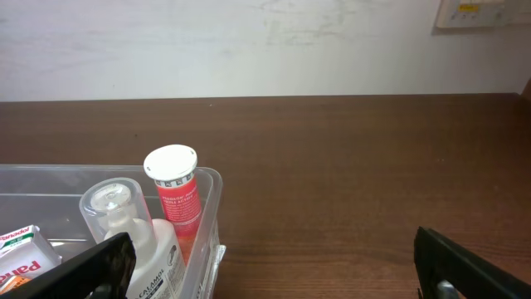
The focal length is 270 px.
The fingertips would draw even with the container at x=43, y=189 after a forward move of 141mm.
The approach depth from the fingertips to the white bottle is about 69mm.
The lateral shift required before the jaws line up with the white bottle is 97mm left.
The TCP must translate sideways to align with the container at x=43, y=189, by 210mm left.
